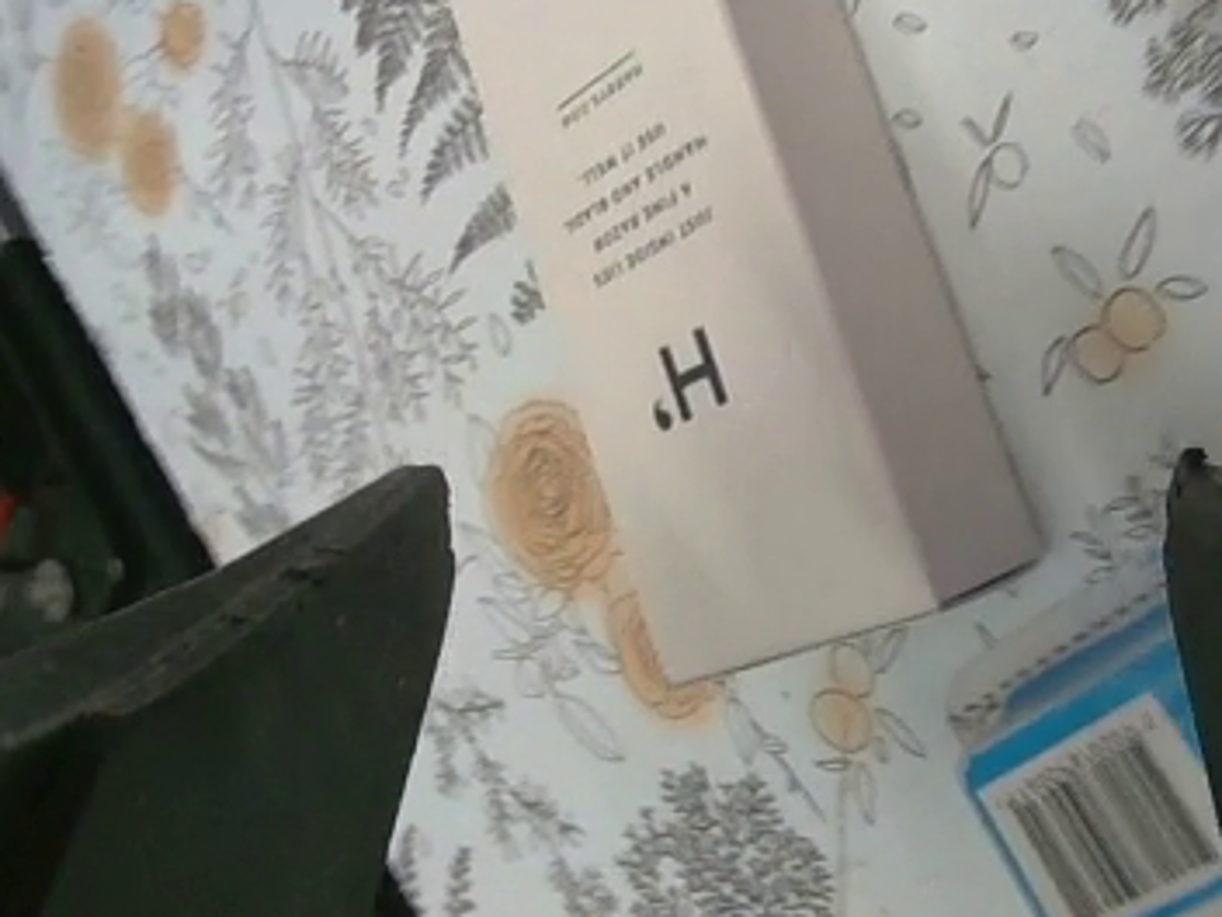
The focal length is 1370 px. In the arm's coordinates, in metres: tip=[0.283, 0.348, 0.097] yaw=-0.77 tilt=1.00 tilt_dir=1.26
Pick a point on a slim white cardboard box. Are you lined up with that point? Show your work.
Slim white cardboard box: at (775, 387)
Spot straight below the gripper: (1085, 442)
Error right in the picture ≈ -0.034 m
Error up in the picture ≈ 0.009 m
Picture right, in the arm's axes = (cos(yaw), sin(yaw)) = (cos(-0.77), sin(-0.77)) = (0.718, -0.696)
Picture up, in the arm's axes = (-sin(yaw), cos(yaw)) = (0.696, 0.718)
Move = error right × picture right + error up × picture up = -0.034 × (0.718, -0.696) + 0.009 × (0.696, 0.718) = (-0.018, 0.030) m
Target = tip + move = (0.283, 0.348) + (-0.018, 0.030) = (0.265, 0.378) m
Distance to move = √((-0.018)² + 0.030²) = 0.035 m
Lined up (within 0.02 m)? 0.035 ≥ 0.02, so no
